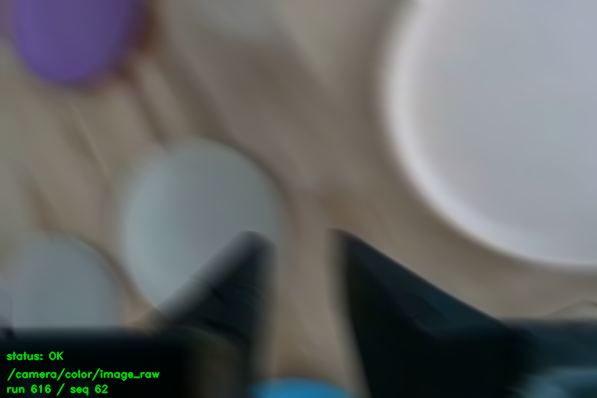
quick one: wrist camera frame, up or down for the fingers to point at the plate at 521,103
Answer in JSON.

{"value": "up"}

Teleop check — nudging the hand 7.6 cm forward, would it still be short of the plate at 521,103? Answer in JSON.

{"value": true}

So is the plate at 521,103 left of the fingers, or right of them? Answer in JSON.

{"value": "right"}

